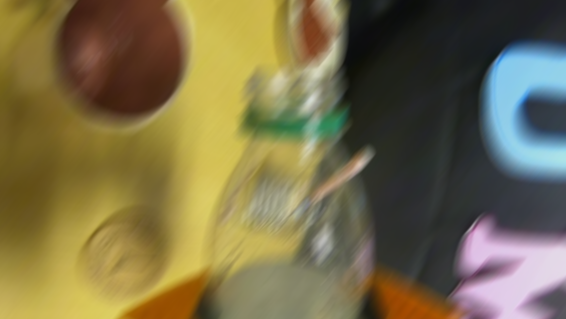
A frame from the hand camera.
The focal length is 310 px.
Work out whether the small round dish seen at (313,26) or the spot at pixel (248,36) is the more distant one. The small round dish seen at (313,26)
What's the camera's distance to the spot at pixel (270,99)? Around 9.0 cm
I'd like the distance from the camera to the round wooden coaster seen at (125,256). Around 23.2 cm
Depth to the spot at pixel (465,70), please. Around 56.1 cm
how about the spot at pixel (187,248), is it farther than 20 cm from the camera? Yes
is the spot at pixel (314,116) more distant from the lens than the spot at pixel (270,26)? No
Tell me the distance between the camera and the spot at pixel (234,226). Around 10.0 cm
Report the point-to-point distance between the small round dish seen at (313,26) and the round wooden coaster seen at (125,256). Around 47.4 cm
